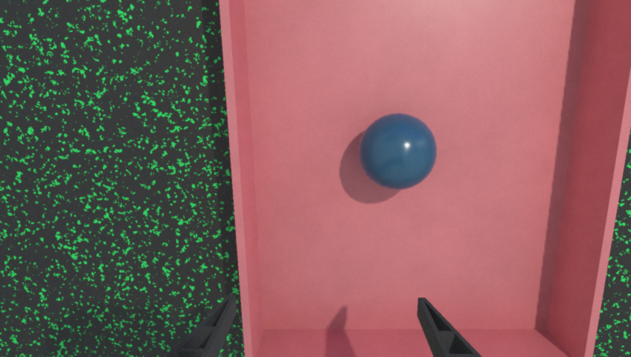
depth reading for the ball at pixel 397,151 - 17.0 cm
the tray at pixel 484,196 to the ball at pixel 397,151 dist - 7.4 cm
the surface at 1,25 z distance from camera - 20.1 cm
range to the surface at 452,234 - 21.7 cm
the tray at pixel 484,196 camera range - 21.2 cm
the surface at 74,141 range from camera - 21.5 cm
